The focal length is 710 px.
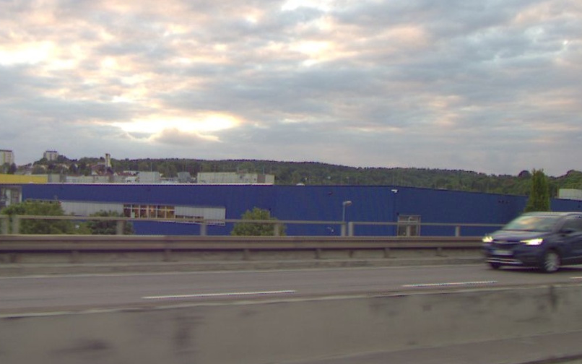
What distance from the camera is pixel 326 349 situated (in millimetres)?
7022

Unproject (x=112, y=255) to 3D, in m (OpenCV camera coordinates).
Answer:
(-4.06, 1.59, 15.73)

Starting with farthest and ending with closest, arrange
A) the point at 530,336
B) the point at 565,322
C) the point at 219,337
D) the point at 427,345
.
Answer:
the point at 565,322, the point at 530,336, the point at 427,345, the point at 219,337

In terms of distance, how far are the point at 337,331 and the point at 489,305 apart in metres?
2.47

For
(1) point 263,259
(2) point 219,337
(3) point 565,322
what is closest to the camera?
(2) point 219,337

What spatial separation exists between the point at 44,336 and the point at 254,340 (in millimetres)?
2042

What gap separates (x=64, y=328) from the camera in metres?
5.33

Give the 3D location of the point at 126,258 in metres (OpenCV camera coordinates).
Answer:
(-3.78, 1.67, 15.94)

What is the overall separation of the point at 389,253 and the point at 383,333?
14.1 metres

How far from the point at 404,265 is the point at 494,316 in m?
12.2

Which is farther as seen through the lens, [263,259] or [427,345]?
[263,259]

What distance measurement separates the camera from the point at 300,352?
6805 millimetres

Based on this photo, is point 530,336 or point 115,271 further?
point 115,271

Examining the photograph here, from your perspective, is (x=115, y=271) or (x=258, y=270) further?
(x=258, y=270)

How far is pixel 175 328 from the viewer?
19.7 ft

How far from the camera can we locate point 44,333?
521 centimetres

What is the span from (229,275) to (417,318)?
26.0 ft

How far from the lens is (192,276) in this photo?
15.1 metres

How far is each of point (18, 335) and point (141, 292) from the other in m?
6.54

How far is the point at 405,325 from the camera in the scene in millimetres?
7803

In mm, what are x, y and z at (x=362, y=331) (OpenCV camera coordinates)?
(707, 1459, 7427)

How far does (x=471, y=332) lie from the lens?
8510 mm

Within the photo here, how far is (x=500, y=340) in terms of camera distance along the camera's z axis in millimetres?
8599
